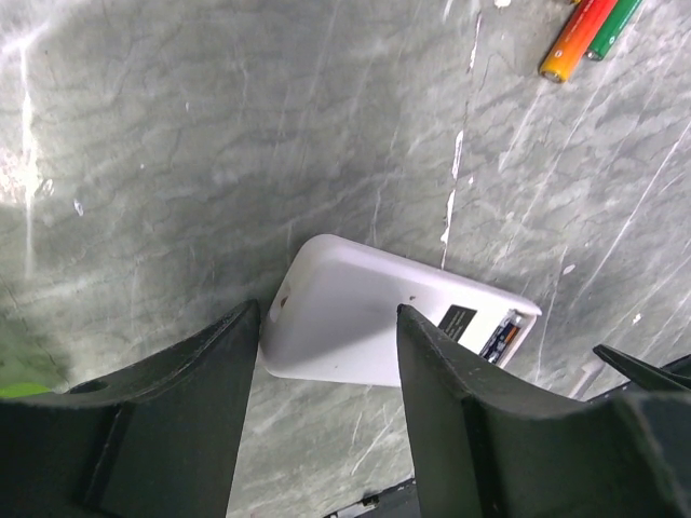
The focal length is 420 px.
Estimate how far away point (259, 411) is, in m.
0.179
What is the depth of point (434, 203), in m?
0.163
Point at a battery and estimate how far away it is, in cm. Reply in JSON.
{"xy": [574, 48], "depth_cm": 14.4}
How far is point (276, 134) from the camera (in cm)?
12.6
